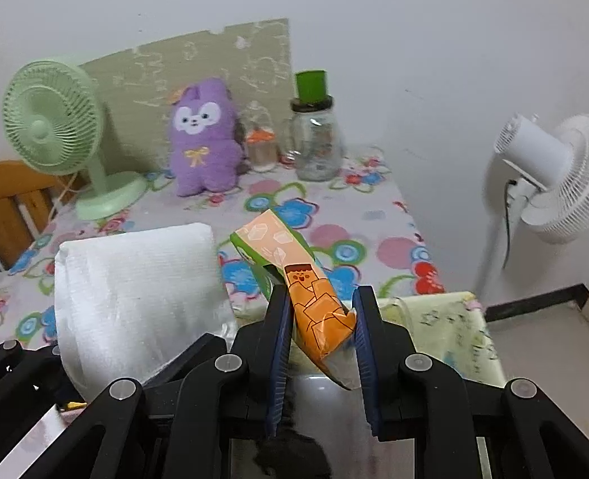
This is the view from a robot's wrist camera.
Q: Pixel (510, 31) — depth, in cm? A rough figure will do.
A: 53
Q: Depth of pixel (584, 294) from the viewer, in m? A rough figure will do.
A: 1.01
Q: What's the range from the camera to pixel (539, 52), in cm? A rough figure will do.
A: 55
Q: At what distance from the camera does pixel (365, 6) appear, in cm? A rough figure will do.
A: 54
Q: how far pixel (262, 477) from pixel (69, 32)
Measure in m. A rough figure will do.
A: 0.85
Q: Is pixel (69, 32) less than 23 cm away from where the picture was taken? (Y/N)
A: N
